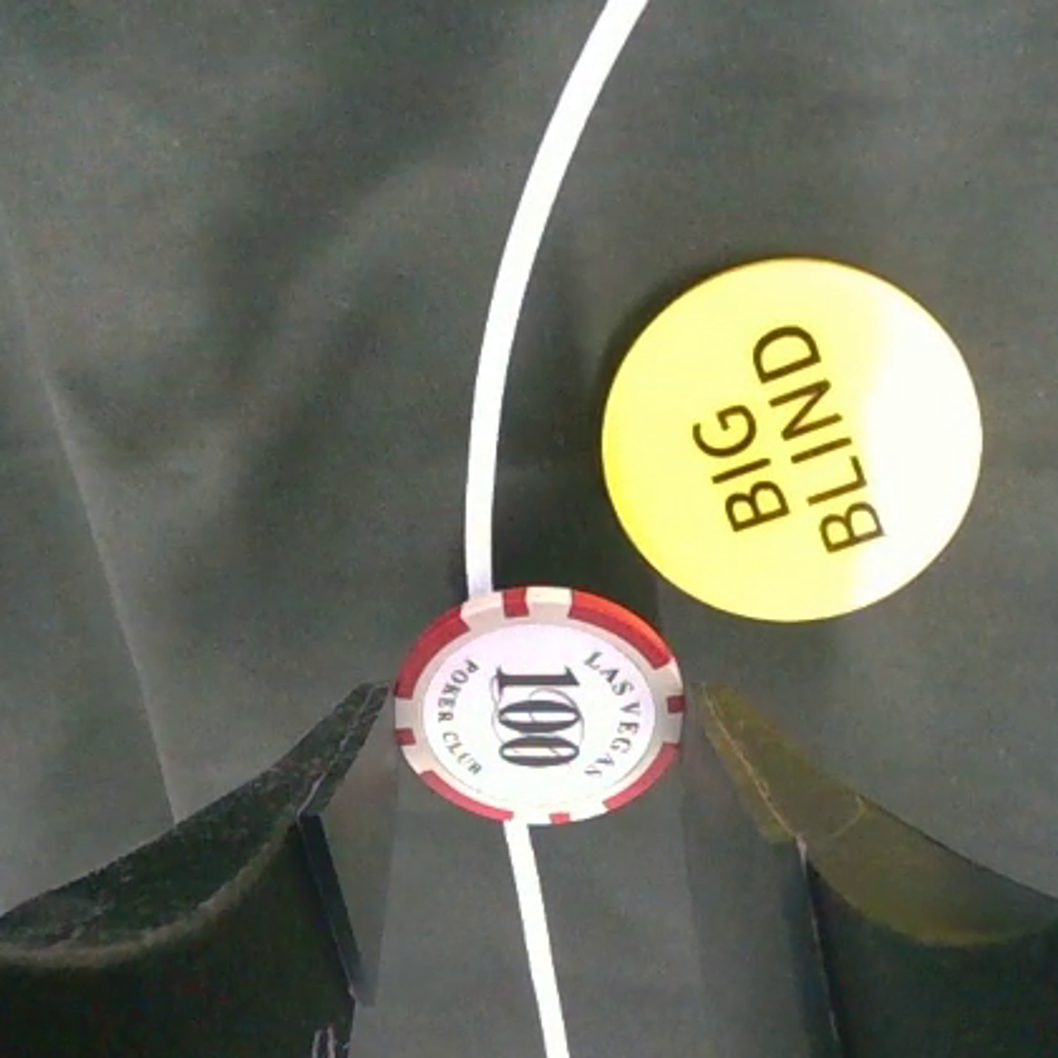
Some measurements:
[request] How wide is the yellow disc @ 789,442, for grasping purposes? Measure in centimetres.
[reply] 5.0 centimetres
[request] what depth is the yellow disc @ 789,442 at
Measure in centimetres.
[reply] 14.7 centimetres
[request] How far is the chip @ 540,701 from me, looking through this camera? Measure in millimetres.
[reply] 146 millimetres
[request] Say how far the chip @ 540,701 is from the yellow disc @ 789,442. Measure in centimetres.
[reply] 4.8 centimetres
